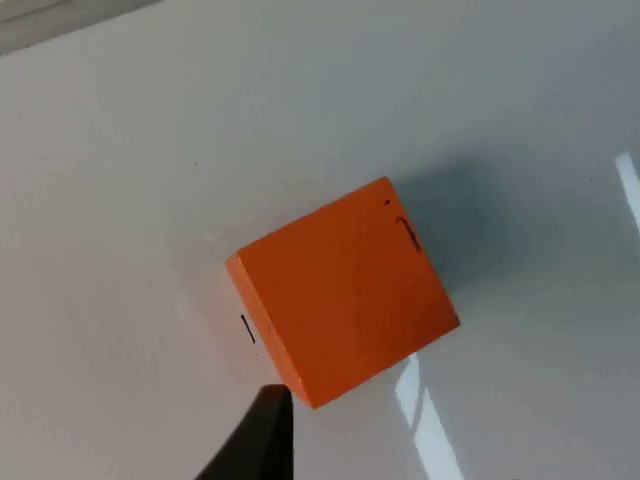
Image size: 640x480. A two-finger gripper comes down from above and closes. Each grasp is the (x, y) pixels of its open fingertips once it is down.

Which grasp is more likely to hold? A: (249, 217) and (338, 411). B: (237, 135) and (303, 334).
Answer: A

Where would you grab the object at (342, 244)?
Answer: [[227, 364], [428, 232]]

